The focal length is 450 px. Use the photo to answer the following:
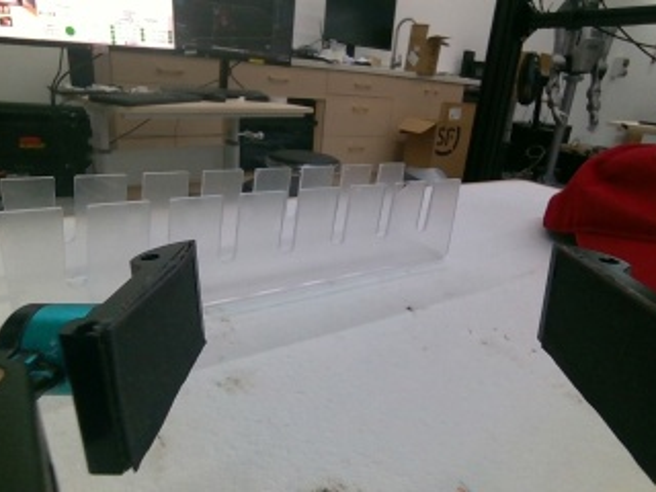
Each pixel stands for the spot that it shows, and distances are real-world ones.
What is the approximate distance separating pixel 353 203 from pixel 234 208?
84 millimetres

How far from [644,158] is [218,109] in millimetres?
1415

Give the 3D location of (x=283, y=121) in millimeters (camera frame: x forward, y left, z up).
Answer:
(2678, 264, 746)

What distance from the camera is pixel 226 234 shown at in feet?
0.84

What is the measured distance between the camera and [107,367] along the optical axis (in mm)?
63

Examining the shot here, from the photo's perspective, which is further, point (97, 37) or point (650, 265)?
point (97, 37)

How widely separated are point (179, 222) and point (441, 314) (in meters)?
0.17

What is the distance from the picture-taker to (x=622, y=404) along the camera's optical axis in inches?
3.03

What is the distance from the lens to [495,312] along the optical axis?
29.3 cm

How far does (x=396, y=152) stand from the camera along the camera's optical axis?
130.57 inches

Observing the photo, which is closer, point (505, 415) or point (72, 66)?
point (505, 415)

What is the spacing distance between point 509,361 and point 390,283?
10.2 centimetres

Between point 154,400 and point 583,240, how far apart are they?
0.40 m

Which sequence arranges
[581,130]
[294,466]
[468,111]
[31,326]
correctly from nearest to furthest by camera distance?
[31,326] < [294,466] < [468,111] < [581,130]

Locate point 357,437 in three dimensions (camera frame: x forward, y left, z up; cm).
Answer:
(18.1, -1.2, -7.8)

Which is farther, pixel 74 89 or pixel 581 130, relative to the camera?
pixel 581 130

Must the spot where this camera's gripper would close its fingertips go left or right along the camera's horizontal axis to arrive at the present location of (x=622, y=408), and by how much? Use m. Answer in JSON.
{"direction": "right", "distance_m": 0.042}

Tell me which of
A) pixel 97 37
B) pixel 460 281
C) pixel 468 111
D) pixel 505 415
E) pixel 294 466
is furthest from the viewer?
pixel 468 111

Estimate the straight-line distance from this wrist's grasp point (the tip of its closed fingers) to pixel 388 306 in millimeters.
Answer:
181

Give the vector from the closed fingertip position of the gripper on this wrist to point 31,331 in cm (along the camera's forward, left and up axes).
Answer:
(-3.9, 5.9, -0.7)

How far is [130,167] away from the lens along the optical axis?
1912 millimetres

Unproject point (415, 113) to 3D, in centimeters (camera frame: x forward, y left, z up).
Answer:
(326.1, -64.0, 97.0)

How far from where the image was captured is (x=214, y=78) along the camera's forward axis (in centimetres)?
251.7

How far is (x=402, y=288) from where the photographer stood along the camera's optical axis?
1.039 feet

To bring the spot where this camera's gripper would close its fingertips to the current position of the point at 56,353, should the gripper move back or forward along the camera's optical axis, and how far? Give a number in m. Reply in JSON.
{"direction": "back", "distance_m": 0.041}

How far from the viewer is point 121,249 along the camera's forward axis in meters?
0.23

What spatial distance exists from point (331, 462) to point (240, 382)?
6.0 cm
